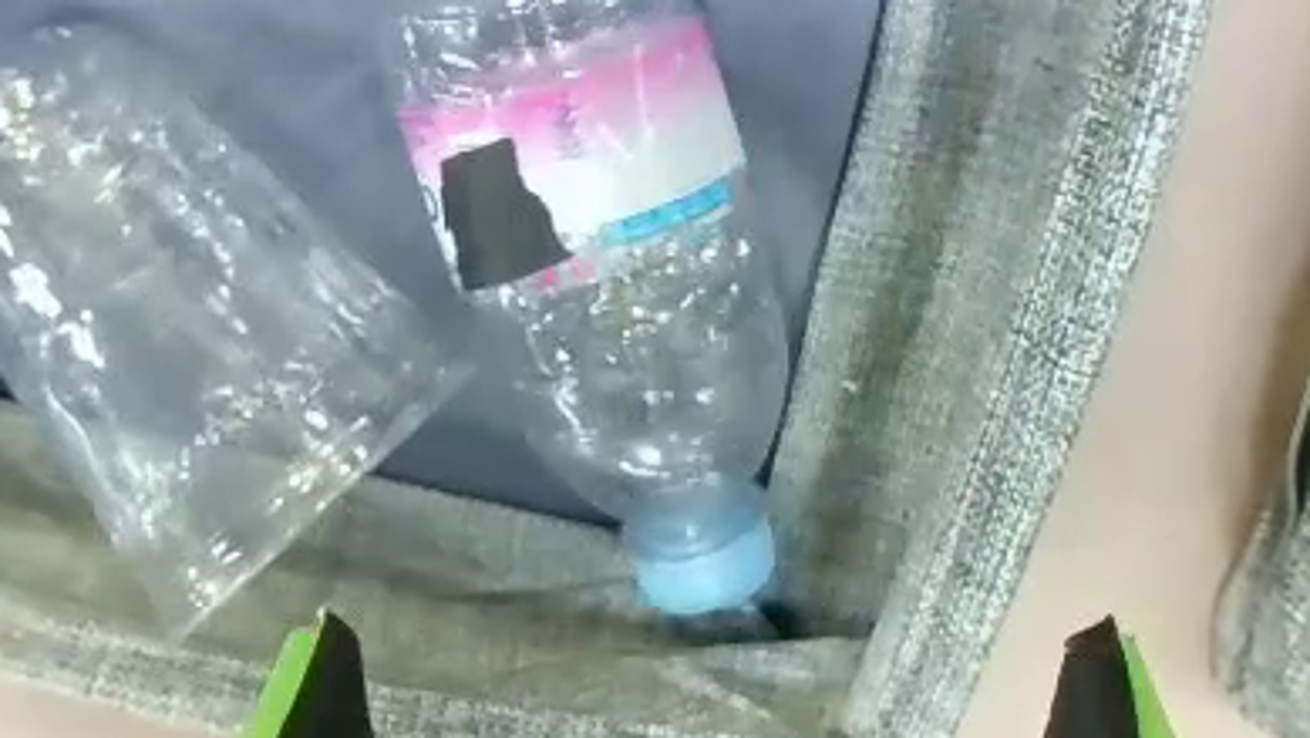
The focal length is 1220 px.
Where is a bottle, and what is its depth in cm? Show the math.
Pixel: (570, 133)
Edge pixels: (449, 256), (741, 164)
Size in pixels = sqrt((741 - 449)**2 + (256 - 164)**2) = 306 px
Actual size ~ 5.6 cm
Distance from the camera = focal length * actual size / size in pixels = 1220 * 5.6 / 306 = 22.3 cm
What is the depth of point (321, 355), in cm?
25.2
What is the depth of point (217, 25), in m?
0.252
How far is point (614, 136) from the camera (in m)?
0.208
